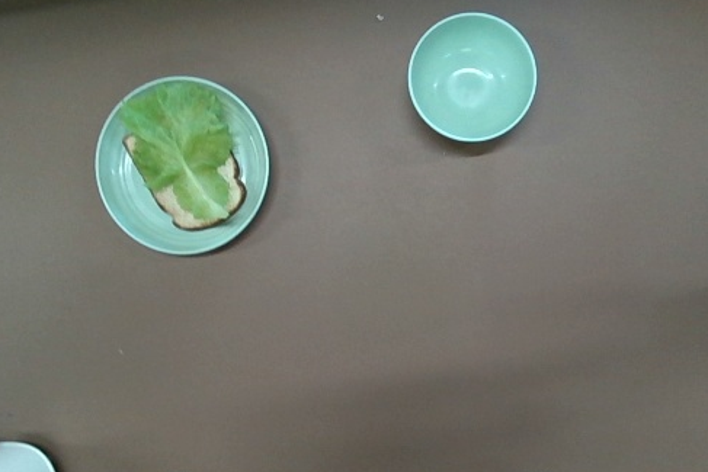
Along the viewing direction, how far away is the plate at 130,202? It's about 647 mm away.
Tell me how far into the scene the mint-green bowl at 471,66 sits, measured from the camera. About 625 mm from the camera.
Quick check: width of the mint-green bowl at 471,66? It's about 134 mm across.
